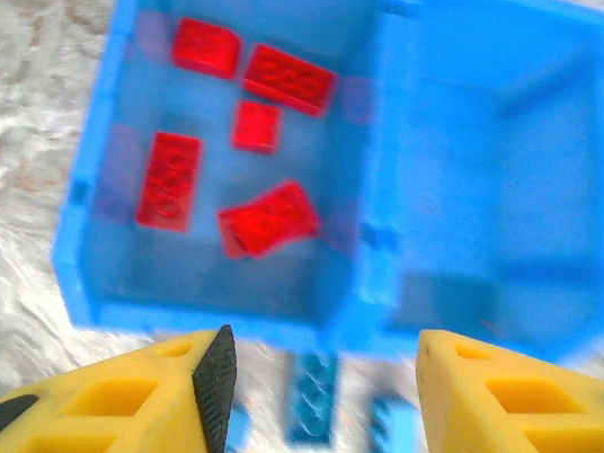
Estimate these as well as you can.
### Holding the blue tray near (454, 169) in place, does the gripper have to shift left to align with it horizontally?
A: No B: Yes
A

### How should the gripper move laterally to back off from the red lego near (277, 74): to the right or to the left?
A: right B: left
A

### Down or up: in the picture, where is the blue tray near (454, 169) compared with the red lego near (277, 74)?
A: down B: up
A

